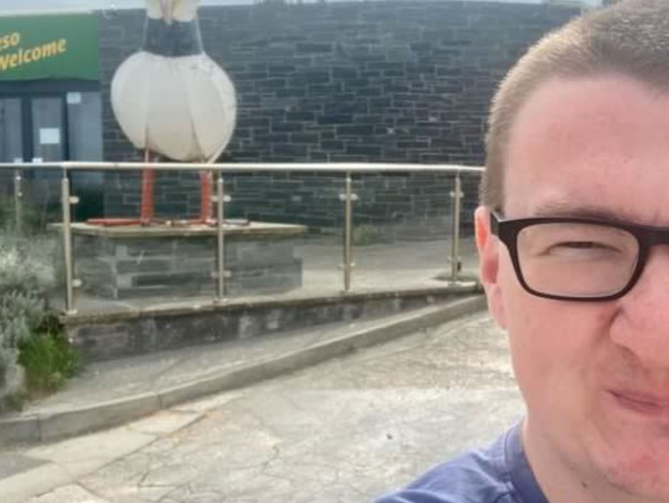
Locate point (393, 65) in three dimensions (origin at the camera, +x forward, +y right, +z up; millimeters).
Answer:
(13276, 864, 2726)

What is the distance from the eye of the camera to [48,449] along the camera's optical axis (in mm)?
5026

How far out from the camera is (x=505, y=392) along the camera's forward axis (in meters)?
5.28

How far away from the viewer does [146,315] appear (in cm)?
664

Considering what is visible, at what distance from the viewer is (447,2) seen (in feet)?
43.4

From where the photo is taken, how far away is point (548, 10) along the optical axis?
13489 millimetres

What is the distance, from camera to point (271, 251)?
729 centimetres

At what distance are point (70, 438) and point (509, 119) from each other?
4.46 m

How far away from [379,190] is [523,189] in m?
6.50

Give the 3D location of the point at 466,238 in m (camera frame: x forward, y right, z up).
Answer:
(8.03, 1.18, 0.11)

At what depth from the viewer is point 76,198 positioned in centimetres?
658

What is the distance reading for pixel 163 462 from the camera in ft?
15.1

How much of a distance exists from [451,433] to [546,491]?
3.51 m

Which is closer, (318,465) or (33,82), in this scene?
(318,465)

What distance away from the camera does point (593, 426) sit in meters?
1.10

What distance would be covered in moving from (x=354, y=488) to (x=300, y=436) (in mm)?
833

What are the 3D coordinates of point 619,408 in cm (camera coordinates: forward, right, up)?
(108, 35, -19)

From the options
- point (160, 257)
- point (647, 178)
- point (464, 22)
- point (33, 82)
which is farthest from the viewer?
point (33, 82)

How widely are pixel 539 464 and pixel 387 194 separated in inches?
258

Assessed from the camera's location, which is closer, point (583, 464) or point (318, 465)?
point (583, 464)

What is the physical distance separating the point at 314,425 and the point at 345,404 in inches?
15.1

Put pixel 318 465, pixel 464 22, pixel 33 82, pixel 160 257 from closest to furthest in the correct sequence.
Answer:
1. pixel 318 465
2. pixel 160 257
3. pixel 464 22
4. pixel 33 82

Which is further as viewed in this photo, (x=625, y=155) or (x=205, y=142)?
(x=205, y=142)
